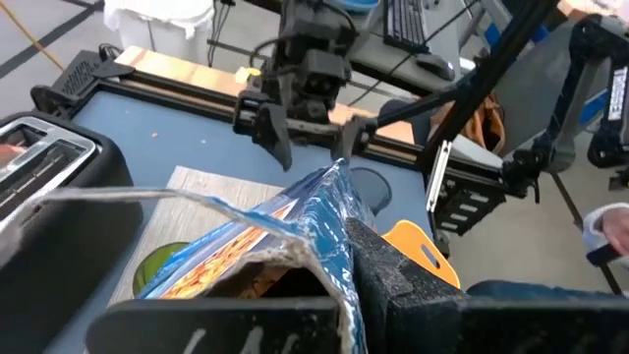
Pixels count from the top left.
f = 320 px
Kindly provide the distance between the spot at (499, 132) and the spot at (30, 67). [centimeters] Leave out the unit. 236.5
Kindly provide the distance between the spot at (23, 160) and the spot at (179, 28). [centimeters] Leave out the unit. 127.7
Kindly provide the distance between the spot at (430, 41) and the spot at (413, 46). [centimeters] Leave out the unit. 10.0
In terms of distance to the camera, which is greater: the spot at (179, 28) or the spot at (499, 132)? spot at (179, 28)
